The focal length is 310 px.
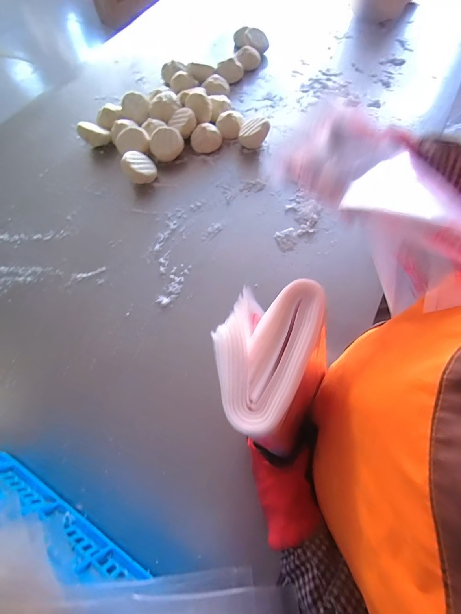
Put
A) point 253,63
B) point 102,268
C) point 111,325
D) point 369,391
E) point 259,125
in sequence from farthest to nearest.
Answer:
1. point 253,63
2. point 259,125
3. point 102,268
4. point 111,325
5. point 369,391

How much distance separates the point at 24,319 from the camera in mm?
593

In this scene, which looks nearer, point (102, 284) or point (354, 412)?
point (354, 412)

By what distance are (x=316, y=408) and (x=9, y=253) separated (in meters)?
0.687

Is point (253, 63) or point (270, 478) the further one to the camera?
point (253, 63)

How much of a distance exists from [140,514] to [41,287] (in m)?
0.450

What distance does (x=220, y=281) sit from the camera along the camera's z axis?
0.603m

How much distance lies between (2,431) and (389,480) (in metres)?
0.567

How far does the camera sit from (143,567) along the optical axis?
40.1 centimetres

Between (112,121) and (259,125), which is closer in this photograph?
(259,125)

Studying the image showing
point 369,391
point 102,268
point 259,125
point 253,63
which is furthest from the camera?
point 253,63

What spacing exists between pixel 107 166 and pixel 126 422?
0.611 meters

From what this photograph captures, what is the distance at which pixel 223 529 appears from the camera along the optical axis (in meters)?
0.458

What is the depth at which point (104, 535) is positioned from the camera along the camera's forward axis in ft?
1.382

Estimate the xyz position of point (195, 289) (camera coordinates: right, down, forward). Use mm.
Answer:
(-68, -33, 595)

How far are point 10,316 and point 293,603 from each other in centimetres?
62.4

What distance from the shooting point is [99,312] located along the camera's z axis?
0.584 m

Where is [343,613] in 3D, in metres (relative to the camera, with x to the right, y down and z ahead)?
(0.102, 0.275, 0.278)

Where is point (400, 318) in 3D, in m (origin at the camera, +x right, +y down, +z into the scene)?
(0.151, 0.010, 0.272)

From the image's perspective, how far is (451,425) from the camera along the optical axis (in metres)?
0.159

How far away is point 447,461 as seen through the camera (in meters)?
0.151

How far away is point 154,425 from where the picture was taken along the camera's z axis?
1.755ft

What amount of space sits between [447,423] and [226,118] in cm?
79.8
